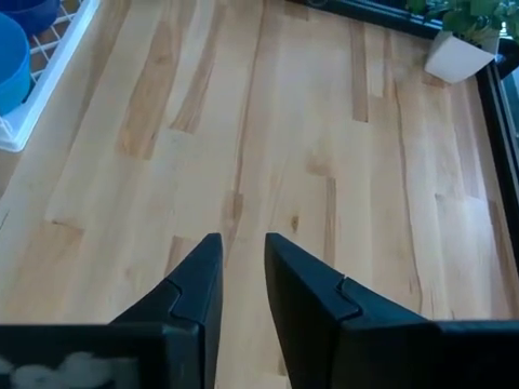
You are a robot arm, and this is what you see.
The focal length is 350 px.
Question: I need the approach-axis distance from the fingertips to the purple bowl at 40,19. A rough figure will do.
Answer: About 0.35 m

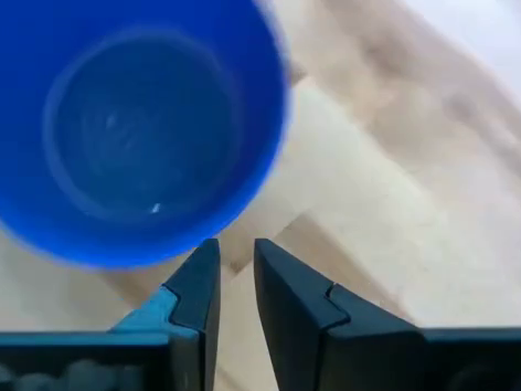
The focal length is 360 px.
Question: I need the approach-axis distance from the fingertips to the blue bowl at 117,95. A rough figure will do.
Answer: About 0.07 m

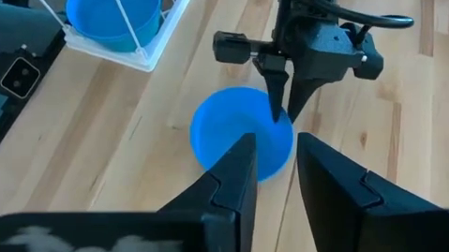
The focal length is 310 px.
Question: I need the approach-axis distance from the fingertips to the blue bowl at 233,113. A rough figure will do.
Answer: About 0.26 m

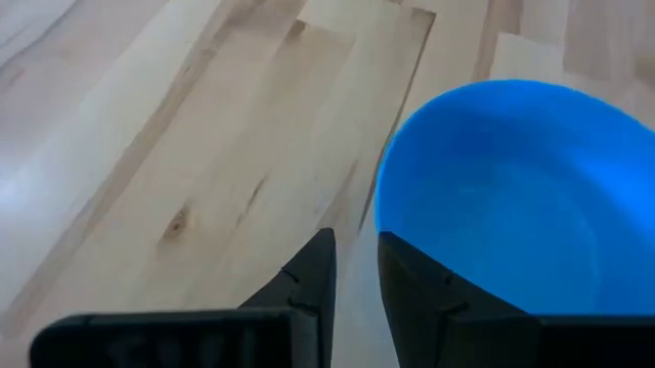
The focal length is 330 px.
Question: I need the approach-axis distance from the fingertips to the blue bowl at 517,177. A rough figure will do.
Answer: About 0.05 m

